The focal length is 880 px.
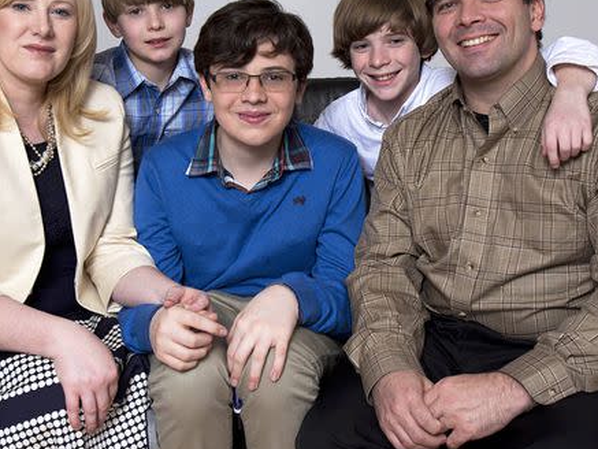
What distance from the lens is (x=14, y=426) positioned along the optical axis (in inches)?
62.4

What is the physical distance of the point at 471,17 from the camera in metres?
1.85

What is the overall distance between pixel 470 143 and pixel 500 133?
0.23 ft

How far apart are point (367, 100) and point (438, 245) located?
25.4 inches

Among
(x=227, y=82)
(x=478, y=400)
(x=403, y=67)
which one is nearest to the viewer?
(x=478, y=400)

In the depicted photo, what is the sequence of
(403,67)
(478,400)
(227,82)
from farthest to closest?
(403,67) > (227,82) > (478,400)

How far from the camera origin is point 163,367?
5.56 feet

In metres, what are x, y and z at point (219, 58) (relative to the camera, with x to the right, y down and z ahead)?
(-0.17, -0.35, 1.85)

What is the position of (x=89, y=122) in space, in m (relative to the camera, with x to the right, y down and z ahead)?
(-0.48, -0.23, 1.99)

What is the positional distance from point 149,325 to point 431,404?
0.55 metres

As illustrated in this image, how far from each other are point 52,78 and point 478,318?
106 cm

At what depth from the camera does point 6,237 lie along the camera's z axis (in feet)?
5.96

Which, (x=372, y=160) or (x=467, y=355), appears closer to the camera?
(x=467, y=355)

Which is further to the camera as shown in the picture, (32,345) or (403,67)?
(403,67)

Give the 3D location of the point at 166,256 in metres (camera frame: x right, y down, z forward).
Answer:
(-0.30, 0.07, 1.96)

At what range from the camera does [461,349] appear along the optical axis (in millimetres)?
1809

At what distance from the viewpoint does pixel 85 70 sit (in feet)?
6.47

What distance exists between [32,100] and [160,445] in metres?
0.80

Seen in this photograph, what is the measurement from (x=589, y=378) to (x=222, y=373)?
68cm

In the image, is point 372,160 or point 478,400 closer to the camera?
point 478,400

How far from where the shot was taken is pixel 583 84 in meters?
1.79

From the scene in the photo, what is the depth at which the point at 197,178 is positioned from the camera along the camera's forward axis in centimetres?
195

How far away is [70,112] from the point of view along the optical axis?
1.95m
